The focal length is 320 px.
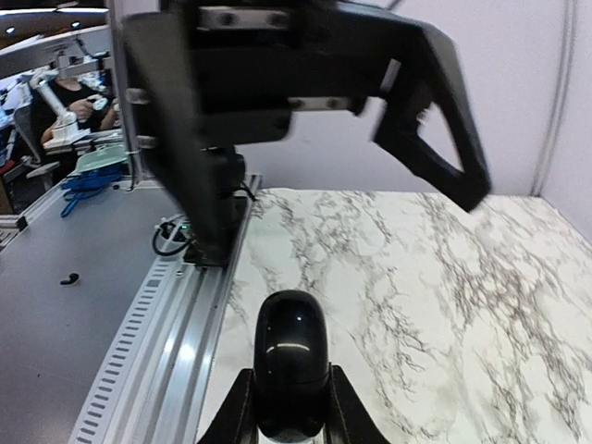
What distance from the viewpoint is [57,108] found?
0.947 metres

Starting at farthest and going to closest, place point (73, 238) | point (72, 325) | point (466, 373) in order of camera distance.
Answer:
1. point (73, 238)
2. point (72, 325)
3. point (466, 373)

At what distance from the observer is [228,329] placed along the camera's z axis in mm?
345

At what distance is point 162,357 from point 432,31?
36.4 cm

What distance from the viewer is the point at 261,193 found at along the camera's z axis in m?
0.639

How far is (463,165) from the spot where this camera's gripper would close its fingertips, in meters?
0.098

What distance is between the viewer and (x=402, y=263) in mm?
443

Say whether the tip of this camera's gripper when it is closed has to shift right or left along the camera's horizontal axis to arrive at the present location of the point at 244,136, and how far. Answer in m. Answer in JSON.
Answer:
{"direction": "left", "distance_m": 0.021}

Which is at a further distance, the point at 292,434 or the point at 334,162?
the point at 334,162

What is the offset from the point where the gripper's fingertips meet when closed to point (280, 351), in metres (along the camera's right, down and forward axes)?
(-0.003, -0.016, -0.013)

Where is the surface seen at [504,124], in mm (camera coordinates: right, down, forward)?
(514, -227, 614)

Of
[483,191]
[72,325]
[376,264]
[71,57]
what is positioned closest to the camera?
[483,191]

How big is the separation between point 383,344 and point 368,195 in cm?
36.2

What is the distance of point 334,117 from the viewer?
0.638 metres

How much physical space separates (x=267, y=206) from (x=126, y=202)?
0.308m

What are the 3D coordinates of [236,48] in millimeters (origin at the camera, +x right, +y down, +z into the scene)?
(-21, -70, 116)

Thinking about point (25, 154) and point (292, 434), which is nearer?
point (292, 434)

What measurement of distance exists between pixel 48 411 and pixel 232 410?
0.327 meters

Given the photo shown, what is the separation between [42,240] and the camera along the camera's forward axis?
1.621 ft

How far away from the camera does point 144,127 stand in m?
0.109

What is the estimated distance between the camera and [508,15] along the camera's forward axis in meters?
0.486

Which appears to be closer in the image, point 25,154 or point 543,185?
point 543,185

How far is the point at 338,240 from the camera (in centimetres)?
49.8

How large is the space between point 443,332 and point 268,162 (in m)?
0.505

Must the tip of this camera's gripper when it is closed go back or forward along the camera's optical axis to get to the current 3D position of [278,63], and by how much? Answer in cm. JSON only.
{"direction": "forward", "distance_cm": 3.2}

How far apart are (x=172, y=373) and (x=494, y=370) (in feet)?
1.145

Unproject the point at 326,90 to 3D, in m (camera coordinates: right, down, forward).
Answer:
(0.018, -0.062, 0.145)
